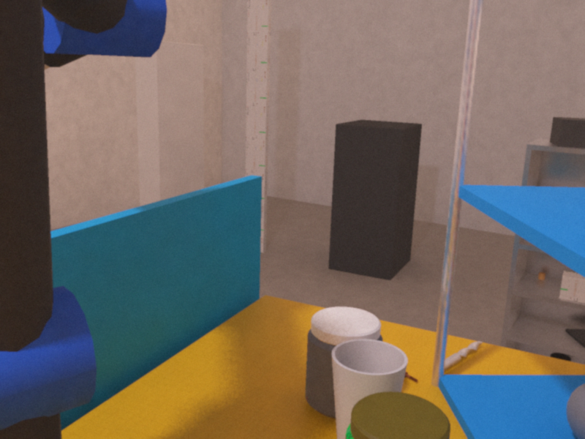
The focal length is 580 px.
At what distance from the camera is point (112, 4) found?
50.4cm

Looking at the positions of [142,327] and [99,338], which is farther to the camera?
[142,327]

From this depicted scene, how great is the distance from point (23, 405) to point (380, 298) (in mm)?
2470

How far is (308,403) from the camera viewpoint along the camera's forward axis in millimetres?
653

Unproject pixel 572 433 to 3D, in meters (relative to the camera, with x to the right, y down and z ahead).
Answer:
(0.291, 0.222, 0.604)

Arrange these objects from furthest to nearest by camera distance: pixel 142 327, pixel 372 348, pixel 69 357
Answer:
pixel 142 327
pixel 372 348
pixel 69 357

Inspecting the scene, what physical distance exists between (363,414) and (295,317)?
47.1cm

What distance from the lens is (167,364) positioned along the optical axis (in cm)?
74.2

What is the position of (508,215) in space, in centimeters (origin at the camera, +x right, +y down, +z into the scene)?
(19.4, -0.4, 52.1)

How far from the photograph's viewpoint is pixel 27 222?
0.361 m

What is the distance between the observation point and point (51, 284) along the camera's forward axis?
0.402 m

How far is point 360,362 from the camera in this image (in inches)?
23.75

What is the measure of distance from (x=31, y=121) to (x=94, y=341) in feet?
1.203

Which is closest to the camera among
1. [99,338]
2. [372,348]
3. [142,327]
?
[372,348]

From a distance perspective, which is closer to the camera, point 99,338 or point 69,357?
point 69,357

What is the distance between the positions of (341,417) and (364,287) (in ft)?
7.719

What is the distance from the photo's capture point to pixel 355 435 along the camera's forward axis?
41.8 cm

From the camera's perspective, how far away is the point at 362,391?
0.540m

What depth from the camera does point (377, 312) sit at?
259.6 cm

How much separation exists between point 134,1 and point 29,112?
24.2 centimetres

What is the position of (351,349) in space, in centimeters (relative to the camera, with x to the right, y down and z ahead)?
(6.1, 13.4, 59.8)

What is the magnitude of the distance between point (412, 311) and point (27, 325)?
2.380 meters

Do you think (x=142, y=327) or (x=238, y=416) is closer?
(x=238, y=416)
